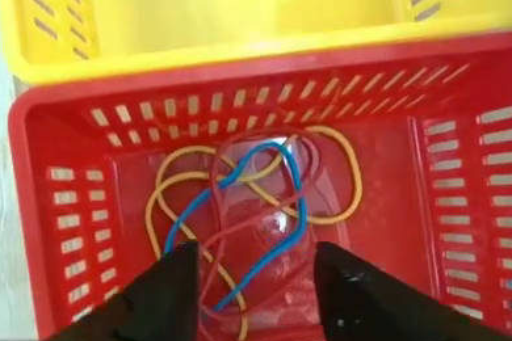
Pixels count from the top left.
1. How far should the fingers shift up or down, in the wrist frame, to be in line with the red basket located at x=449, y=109? Measure in cm.
up: 2.7 cm
2. Where is the red basket left-right relative to the gripper fingers, and how far? Measure in cm.
right: 7.3 cm
